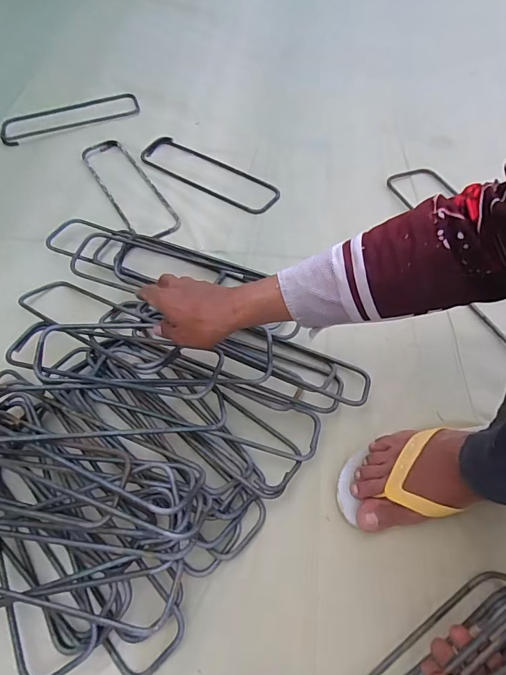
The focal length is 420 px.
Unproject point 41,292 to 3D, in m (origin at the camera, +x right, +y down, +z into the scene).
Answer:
(-0.337, -0.072, 0.660)

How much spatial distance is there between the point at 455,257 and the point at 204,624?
0.441 metres

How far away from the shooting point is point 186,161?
82.8cm

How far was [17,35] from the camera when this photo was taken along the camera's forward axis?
4.405 ft

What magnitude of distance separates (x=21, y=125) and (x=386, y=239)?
0.918 metres

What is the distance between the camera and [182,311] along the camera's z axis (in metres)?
0.423

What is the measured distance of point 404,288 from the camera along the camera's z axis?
0.374 metres

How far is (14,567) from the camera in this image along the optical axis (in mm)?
449

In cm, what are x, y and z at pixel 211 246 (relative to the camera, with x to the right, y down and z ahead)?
(-7.1, -15.6, 71.6)

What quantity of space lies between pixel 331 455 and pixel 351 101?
1.066 meters

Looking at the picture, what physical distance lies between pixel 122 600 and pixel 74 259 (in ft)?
1.540

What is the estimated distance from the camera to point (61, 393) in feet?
1.777

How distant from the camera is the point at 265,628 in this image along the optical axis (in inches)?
17.54

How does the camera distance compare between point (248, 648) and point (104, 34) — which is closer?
point (248, 648)

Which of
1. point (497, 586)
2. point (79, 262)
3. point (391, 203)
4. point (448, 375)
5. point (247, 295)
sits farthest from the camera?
point (391, 203)

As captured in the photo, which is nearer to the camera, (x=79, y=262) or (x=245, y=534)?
(x=245, y=534)

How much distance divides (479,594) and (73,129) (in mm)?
1056

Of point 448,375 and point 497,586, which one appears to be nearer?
point 497,586

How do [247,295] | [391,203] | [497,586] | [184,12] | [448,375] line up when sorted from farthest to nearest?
[184,12]
[391,203]
[448,375]
[497,586]
[247,295]

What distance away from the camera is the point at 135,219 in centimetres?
75.8

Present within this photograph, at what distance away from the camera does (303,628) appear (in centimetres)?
44.7

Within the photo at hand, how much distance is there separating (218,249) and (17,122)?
610 millimetres

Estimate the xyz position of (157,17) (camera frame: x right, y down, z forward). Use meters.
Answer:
(-0.277, -0.927, 1.202)
